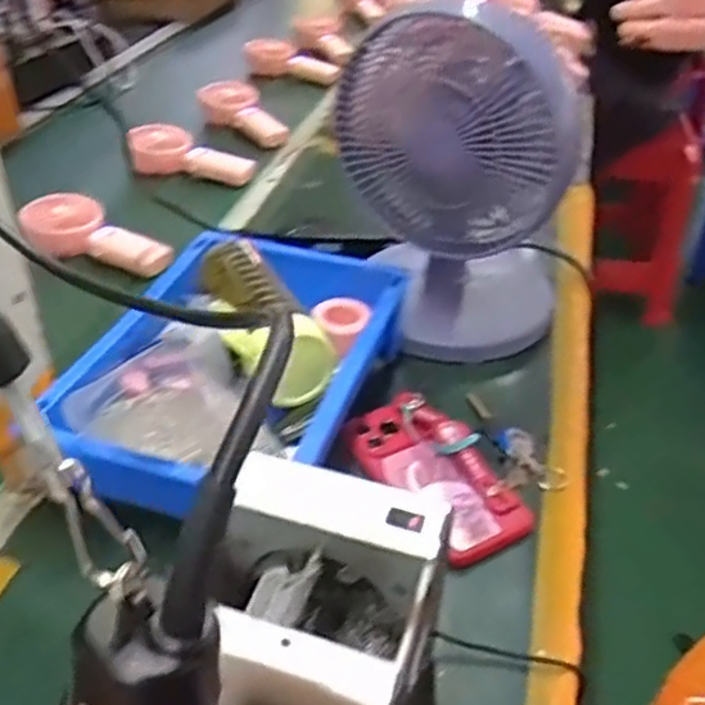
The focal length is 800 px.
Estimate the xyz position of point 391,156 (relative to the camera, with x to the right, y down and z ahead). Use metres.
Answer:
(0.033, -0.171, 0.698)

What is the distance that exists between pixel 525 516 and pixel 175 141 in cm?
72.5

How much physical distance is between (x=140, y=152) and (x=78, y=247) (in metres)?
0.26

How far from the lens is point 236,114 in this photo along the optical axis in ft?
3.88

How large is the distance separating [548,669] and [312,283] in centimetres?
39.0

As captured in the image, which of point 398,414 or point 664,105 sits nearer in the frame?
point 398,414

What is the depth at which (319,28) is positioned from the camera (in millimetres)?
1536

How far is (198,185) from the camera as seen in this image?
1.07m

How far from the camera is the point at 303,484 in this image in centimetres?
42.8

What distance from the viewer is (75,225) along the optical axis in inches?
35.67

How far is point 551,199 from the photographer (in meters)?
0.64

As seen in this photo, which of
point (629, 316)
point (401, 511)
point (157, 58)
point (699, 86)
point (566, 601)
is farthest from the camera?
point (699, 86)

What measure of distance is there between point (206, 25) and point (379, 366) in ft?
3.89

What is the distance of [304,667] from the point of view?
0.35 metres

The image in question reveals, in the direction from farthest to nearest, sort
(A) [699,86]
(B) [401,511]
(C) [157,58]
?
(A) [699,86]
(C) [157,58]
(B) [401,511]

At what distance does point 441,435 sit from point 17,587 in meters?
0.33

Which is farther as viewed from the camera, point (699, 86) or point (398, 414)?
point (699, 86)

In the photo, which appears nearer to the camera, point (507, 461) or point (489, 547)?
point (489, 547)

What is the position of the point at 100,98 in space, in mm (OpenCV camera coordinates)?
(-413, -417, 1304)

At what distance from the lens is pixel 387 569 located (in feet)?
1.35

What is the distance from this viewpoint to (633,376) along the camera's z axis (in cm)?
214.4

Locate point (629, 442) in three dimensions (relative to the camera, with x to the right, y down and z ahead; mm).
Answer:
(759, 246, 2206)
